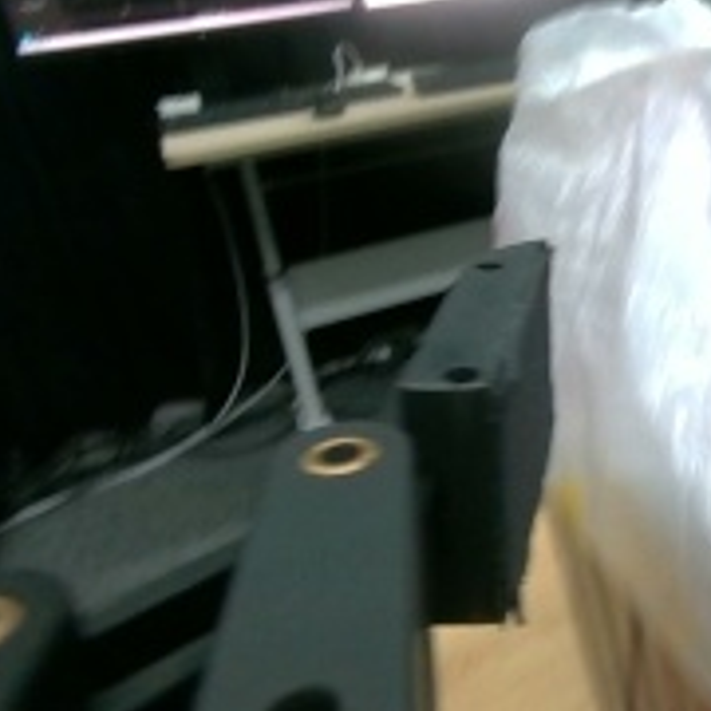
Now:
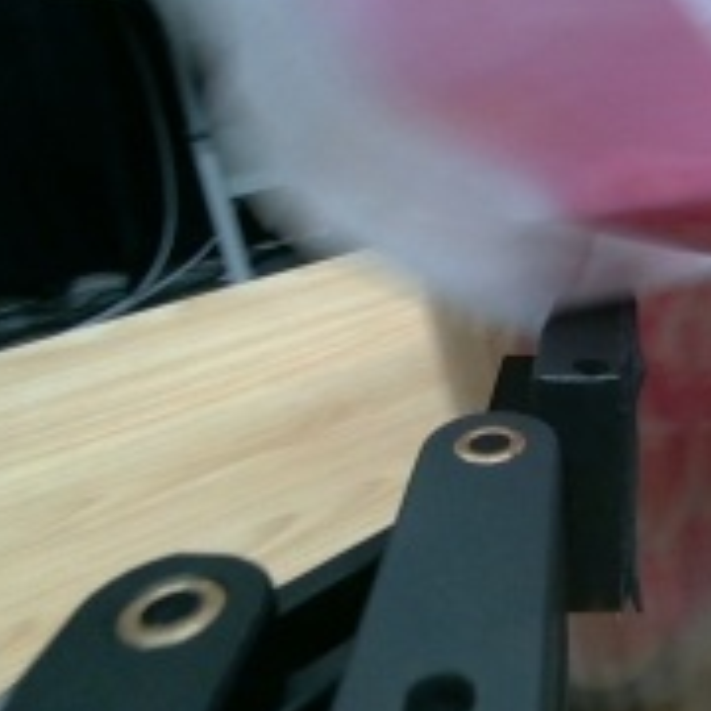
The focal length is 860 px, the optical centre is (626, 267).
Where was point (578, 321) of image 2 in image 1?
on the gripper
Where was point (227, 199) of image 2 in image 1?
[298, 331]
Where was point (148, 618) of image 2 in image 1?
on the gripper
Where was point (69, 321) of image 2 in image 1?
[152, 454]
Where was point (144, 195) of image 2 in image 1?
[221, 330]
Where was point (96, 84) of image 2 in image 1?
[179, 230]
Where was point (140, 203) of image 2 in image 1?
[217, 337]
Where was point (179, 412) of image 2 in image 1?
hidden
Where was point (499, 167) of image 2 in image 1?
out of view
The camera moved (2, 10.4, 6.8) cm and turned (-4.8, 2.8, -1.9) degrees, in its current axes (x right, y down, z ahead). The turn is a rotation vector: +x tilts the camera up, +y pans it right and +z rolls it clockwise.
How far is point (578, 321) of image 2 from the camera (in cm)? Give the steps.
Same point in image 1: it moves with the camera, so can't triangulate
Depth ≈ 9.3 cm
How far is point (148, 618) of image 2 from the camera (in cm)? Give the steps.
Same point in image 1: it moves with the camera, so can't triangulate
Depth ≈ 5.7 cm
